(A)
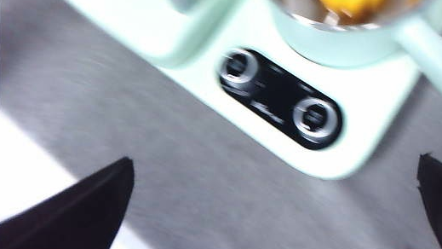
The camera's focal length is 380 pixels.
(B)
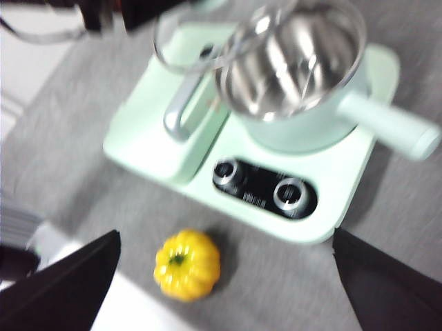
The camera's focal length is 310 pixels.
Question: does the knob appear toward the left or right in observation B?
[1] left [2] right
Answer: 2

